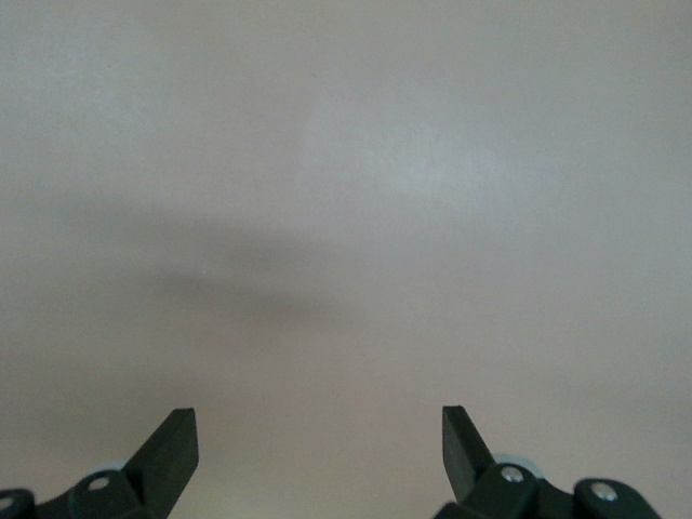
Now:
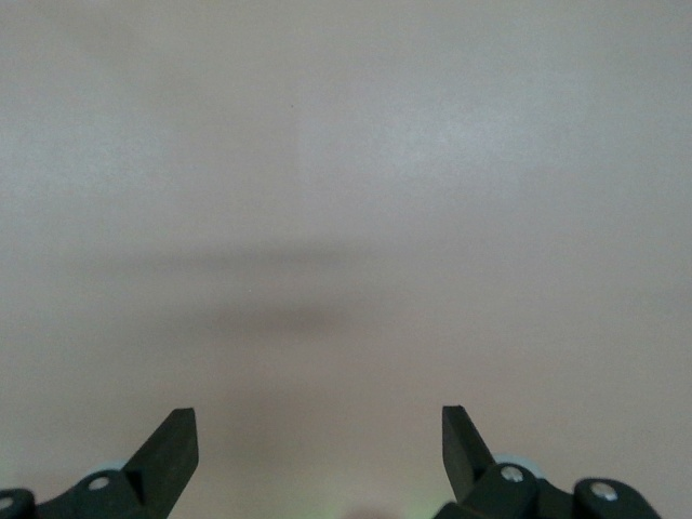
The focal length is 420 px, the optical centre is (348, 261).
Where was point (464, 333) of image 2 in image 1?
[432, 383]
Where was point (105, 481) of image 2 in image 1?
on the gripper
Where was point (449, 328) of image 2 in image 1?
[417, 373]
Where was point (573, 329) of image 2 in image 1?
[549, 407]
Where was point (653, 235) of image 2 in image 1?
[658, 328]
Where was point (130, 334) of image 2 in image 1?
[36, 284]
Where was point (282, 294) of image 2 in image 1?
[238, 286]
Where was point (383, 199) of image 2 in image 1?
[385, 209]
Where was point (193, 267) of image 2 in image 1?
[138, 225]
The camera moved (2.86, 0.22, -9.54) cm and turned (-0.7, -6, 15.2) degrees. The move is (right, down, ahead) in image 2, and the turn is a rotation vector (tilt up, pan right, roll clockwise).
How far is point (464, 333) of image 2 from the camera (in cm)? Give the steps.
In image 1: (432, 383)
Lens distortion: small
Without the rotation = (432, 383) rotated by (0.7, 6, -15.2) degrees = (508, 348)
Parallax in x = 508 − 464 = 44 px
Pixels from centre = 508 − 348 = 160 px
Depth = (focal length × move right − pixels from centre × move ahead) / parallax = (420 × 2.86 − 160 × (-9.54)) / 44 = (1201.2 − (-1526.4)) / 44 = 2727.6 / 44 = 62.0 cm
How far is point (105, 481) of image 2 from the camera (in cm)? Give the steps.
In image 1: it moves with the camera, so can't triangulate
Depth by eye ≈ 10.4 cm
